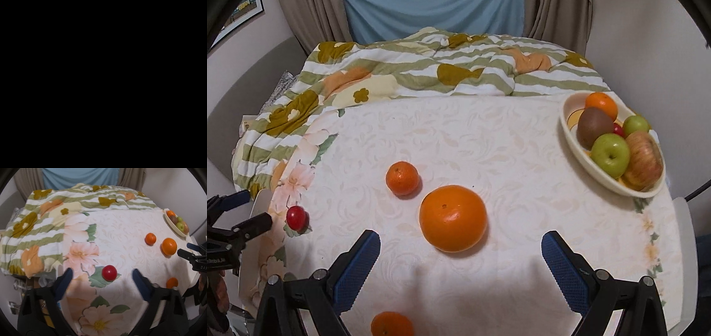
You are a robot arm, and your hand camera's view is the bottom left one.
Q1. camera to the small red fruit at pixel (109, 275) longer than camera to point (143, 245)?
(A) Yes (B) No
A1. B

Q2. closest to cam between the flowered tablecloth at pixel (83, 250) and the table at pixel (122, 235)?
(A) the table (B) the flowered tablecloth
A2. B

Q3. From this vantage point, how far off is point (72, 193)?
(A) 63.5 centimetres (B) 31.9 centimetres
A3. A

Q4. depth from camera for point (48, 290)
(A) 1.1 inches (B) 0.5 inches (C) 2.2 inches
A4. C

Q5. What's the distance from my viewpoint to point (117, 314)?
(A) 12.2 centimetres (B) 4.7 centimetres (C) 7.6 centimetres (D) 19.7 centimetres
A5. A

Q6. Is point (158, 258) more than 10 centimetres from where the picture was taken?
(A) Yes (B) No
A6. A

